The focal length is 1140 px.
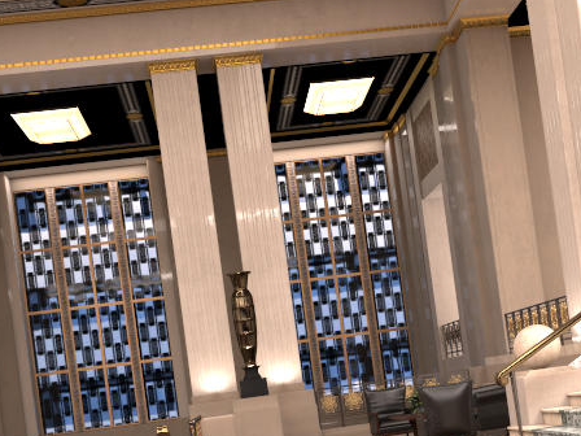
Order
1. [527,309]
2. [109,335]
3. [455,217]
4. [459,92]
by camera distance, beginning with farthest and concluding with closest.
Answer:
[109,335] > [455,217] > [459,92] > [527,309]

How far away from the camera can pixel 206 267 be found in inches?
712

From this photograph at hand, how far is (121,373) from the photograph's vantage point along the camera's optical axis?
2500 cm

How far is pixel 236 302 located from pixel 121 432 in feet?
27.5

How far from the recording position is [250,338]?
16555mm

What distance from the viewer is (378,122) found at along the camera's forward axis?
993 inches

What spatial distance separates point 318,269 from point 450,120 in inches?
289

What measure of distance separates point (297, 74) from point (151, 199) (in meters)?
6.21

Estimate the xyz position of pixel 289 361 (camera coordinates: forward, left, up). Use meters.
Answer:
(17.92, 0.02, -2.26)

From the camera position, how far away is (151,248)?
25.5 m

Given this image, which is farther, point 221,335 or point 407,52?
point 407,52

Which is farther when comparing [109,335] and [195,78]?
[109,335]

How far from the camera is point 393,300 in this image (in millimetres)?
25579

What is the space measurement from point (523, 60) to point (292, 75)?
4.20m

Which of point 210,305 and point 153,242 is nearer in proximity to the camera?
point 210,305

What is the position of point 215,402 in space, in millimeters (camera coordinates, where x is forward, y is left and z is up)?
(17483, 1155, -2842)

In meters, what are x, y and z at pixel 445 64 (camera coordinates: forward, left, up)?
(19.05, -2.54, 2.49)

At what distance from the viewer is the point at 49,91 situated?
785 inches

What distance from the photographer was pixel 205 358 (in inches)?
703

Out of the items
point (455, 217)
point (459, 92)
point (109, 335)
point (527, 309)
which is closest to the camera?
point (527, 309)

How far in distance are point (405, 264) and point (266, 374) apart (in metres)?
7.88

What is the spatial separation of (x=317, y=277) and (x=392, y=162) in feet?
9.88

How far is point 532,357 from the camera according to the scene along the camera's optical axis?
38.9 ft
